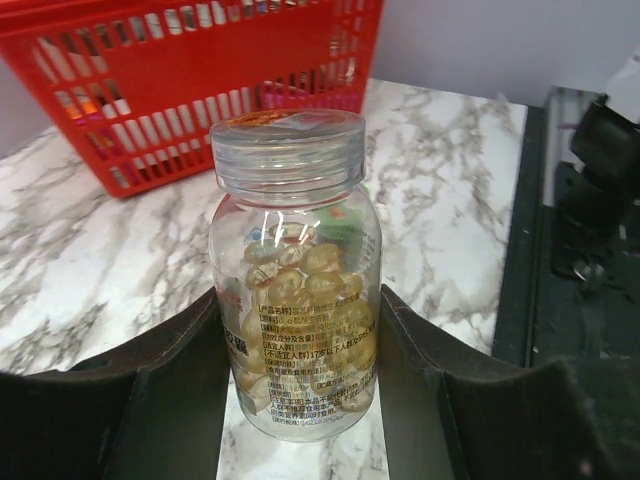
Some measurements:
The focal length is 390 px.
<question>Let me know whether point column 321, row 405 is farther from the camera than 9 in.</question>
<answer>no</answer>
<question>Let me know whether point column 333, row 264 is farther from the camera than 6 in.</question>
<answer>no</answer>
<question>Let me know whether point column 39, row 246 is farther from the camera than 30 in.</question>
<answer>no</answer>
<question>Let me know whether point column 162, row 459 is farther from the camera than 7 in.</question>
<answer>no</answer>
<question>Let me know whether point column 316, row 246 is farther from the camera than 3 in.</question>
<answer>yes</answer>
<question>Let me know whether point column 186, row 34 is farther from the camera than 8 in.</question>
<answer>yes</answer>
